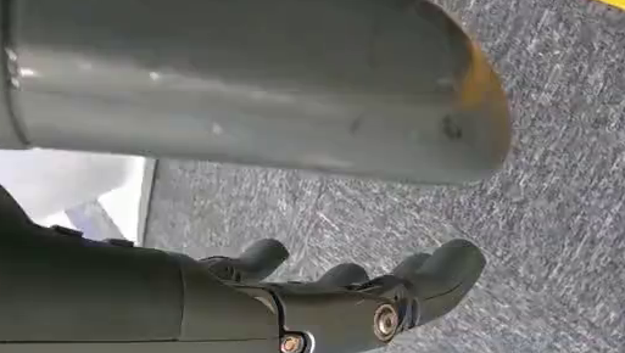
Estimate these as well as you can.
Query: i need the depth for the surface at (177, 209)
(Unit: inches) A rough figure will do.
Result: 48
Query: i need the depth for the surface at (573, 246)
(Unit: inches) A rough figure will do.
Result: 22
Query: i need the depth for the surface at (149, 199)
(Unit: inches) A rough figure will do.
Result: 51
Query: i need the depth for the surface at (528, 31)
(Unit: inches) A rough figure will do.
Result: 23
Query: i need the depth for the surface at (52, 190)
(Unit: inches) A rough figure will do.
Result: 49
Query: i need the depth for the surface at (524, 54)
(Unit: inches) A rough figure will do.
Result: 23
